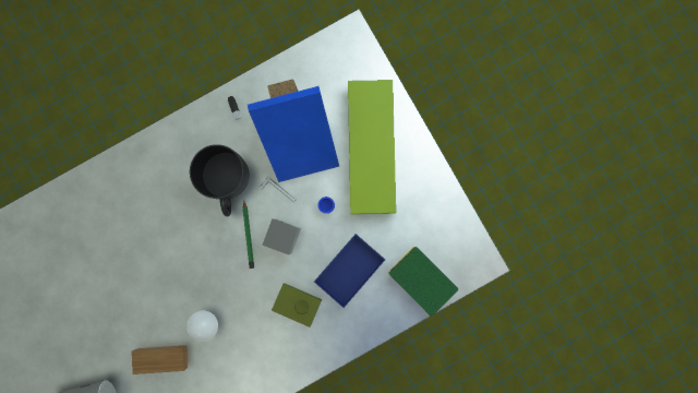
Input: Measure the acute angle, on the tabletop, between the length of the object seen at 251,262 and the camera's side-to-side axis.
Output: about 83 degrees
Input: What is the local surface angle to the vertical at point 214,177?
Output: about 90 degrees
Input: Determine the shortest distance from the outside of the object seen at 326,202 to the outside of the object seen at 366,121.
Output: about 1 inch
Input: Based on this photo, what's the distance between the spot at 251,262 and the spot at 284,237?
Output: about 4 inches
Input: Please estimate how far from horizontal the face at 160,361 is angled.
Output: about 0 degrees
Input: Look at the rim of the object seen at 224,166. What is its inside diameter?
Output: about 4 inches
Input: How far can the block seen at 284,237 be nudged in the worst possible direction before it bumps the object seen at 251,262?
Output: about 1 inch
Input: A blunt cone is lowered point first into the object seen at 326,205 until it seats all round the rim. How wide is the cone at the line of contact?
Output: about 1 inch
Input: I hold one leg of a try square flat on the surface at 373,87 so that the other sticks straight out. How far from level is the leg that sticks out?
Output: about 90 degrees
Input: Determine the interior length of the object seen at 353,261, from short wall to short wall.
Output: about 5 inches
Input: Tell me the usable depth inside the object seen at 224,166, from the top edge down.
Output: about 3 inches
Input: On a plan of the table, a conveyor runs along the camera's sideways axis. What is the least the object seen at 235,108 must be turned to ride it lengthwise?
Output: about 69 degrees
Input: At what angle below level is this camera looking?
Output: about 87 degrees
